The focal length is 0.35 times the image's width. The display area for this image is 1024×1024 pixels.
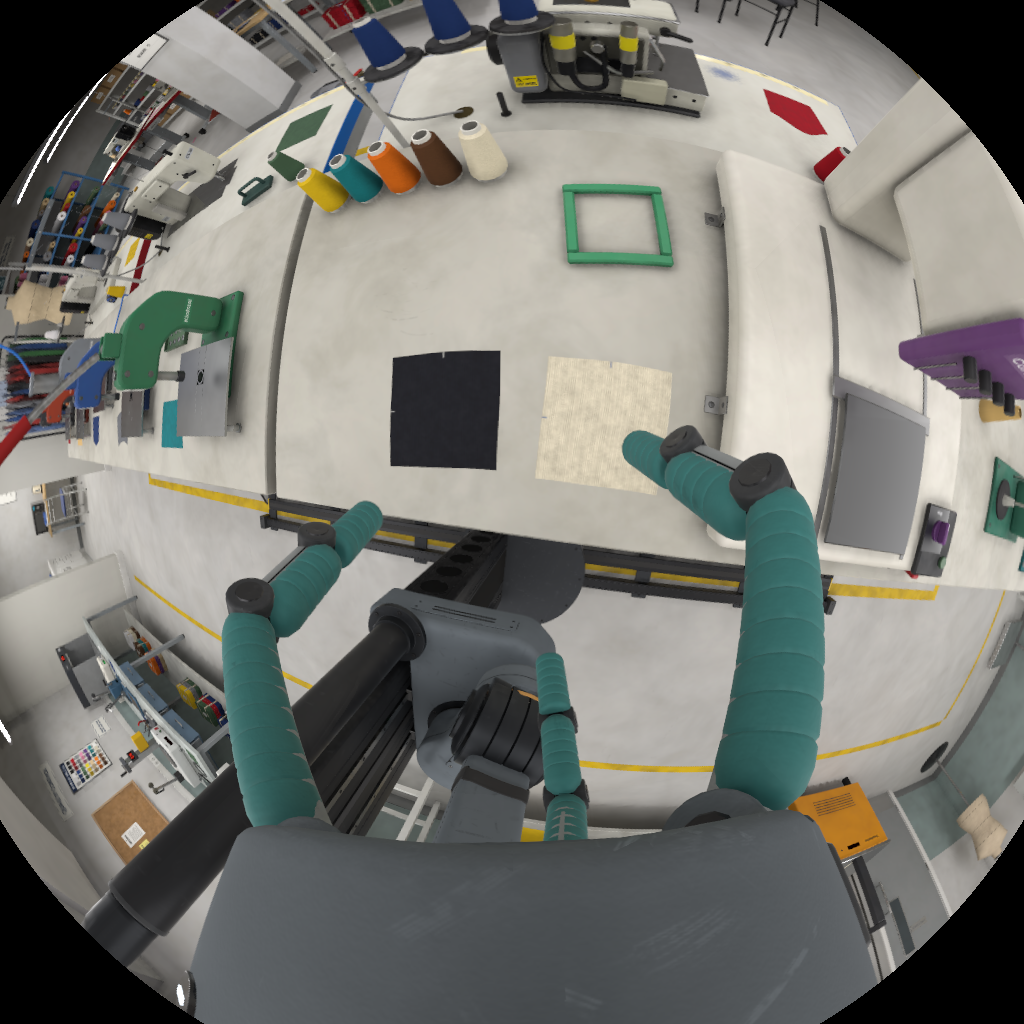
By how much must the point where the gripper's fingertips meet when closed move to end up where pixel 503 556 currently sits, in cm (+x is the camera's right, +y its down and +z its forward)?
(-3.0, 12.1, 96.0)

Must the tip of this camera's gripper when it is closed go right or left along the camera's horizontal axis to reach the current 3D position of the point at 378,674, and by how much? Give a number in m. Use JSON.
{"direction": "left", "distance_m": 0.155}

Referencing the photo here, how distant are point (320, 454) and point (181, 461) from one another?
1.803 ft

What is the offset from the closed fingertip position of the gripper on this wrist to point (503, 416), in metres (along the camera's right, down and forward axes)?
(-0.015, -0.150, 0.318)

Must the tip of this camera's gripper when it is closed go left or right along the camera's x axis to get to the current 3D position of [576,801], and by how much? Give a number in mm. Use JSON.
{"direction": "right", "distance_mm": 23}

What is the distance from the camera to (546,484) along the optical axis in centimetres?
49.2

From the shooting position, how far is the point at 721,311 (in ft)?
1.276

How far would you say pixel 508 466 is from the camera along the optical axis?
497 millimetres

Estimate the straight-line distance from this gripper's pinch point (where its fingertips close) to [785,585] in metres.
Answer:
0.127

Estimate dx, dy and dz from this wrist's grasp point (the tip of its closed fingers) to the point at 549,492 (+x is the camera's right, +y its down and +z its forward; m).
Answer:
(0.049, -0.046, 0.328)

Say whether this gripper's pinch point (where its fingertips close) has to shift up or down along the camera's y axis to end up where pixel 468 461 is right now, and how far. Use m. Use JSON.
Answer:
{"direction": "up", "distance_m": 0.091}

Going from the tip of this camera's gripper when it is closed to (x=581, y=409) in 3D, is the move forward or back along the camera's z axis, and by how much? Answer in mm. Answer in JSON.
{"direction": "forward", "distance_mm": 294}

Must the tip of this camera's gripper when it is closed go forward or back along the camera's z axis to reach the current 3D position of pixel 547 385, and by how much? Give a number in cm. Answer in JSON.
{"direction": "forward", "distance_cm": 29.6}

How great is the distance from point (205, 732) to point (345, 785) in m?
3.511

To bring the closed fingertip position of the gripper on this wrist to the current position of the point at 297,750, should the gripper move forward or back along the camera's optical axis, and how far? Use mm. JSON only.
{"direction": "back", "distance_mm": 115}

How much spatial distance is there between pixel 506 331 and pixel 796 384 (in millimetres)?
394

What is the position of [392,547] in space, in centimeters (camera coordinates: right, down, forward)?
(-51.7, 15.3, 149.4)

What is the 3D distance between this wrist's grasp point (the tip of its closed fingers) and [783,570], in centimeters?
12.6

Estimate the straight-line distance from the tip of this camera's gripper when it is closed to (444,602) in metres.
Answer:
0.373

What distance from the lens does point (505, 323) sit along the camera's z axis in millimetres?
454
